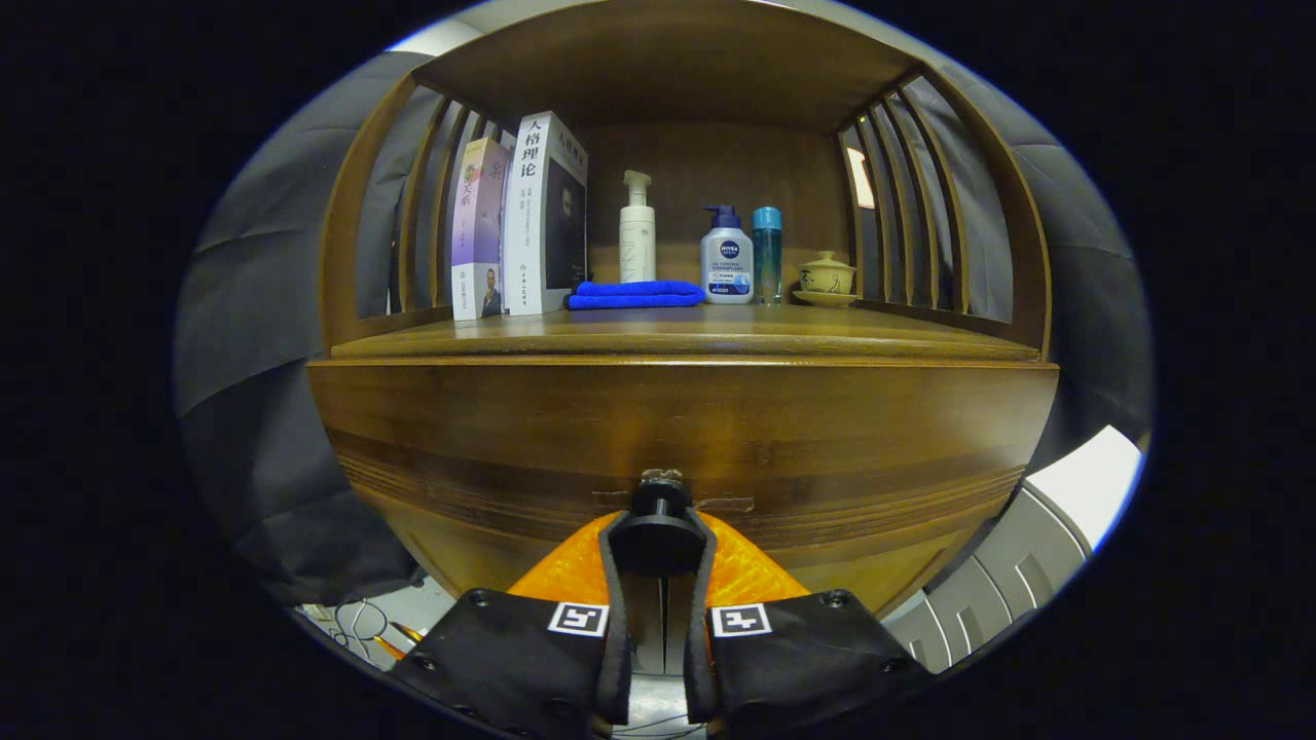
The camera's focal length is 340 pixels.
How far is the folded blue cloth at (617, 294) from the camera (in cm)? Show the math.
Actual size ≈ 13.4 cm
Edge pixels: (568, 296), (702, 291)
Apparent size = √((702 − 568)² + (296 − 291)²) = 134 px
Distance = focal length × actual size / apparent size = 340 × 13.4 / 134 = 34.0 cm
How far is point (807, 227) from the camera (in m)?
0.422
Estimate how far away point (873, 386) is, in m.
0.139
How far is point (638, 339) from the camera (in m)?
0.148
